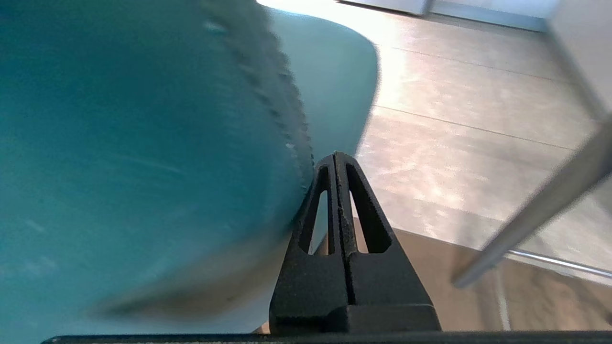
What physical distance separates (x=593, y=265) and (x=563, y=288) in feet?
0.52

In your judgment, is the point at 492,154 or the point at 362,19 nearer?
the point at 492,154

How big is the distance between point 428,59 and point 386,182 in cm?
100.5

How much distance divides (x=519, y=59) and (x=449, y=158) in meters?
1.11

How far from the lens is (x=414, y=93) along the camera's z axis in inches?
56.95

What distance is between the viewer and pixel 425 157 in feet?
3.80

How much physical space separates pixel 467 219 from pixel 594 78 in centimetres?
127.8

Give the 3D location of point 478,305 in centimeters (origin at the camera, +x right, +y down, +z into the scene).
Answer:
(44.7, 33.8, 79.9)

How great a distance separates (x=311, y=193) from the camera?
4.20 inches

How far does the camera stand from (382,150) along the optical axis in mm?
1163

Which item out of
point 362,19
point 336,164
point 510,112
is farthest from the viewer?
point 362,19

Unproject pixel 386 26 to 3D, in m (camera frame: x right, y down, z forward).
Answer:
(0.500, -0.943, 1.942)

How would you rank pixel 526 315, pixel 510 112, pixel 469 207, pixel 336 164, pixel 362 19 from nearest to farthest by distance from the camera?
pixel 336 164 → pixel 526 315 → pixel 469 207 → pixel 510 112 → pixel 362 19

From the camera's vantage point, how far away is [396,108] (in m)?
1.36

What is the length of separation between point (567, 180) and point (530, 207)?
0.281ft

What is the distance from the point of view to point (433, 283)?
0.82 meters

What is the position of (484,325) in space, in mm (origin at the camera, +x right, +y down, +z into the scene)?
(439, 372, 760)

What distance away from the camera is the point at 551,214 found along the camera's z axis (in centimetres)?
54.6

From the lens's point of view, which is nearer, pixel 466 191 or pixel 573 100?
pixel 466 191

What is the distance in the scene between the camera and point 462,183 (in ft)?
3.56

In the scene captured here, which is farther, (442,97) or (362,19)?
(362,19)

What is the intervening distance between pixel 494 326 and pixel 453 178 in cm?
49.7

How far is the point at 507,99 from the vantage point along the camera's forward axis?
1486 millimetres
